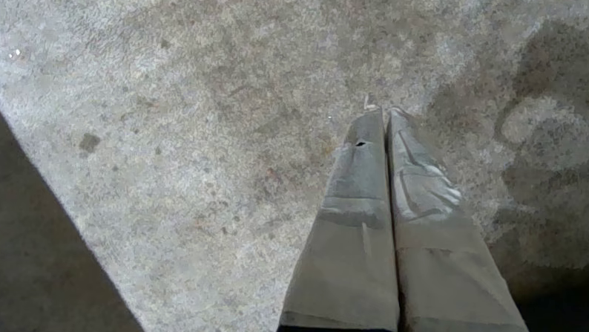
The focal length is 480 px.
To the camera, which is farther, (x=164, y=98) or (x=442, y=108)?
(x=164, y=98)

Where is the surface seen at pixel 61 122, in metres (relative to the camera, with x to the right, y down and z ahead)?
(-0.243, -0.047, 0.524)

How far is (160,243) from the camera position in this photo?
0.549 meters

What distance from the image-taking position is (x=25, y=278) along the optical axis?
586 mm

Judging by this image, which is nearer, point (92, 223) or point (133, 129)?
point (133, 129)

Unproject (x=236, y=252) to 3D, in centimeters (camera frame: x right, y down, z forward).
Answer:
(-6.3, 9.5, 53.9)

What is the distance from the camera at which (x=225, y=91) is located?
0.488 meters

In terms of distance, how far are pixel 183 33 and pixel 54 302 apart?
1.160ft

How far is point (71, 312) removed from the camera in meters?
0.592

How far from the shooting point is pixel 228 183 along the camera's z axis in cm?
51.7

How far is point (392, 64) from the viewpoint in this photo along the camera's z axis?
17.98 inches

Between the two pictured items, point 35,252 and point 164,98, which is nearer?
point 164,98

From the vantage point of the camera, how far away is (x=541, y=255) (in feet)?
1.620

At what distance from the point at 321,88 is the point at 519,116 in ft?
0.650

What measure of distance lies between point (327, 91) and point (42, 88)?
0.295 m

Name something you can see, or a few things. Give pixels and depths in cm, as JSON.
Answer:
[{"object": "carpet", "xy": [234, 22], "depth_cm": 46.6}]

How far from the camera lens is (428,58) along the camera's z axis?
0.450 meters

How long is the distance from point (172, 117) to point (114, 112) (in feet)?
0.201
